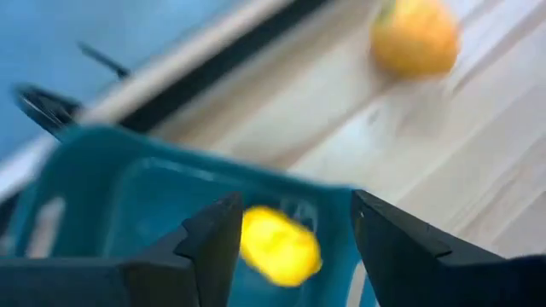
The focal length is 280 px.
fingertips to the yellow lemon located at (277, 246), forward component along the gripper's pointing direction only? Reply in plain English.
Answer: The yellow lemon located at (277, 246) is 66 mm ahead.
How do I reposition the tool tip sideways and up or down so it's aimed at the yellow lemon located at (277, 246)? Reply in plain English.
Answer: You'd go 8 mm left and 72 mm down.
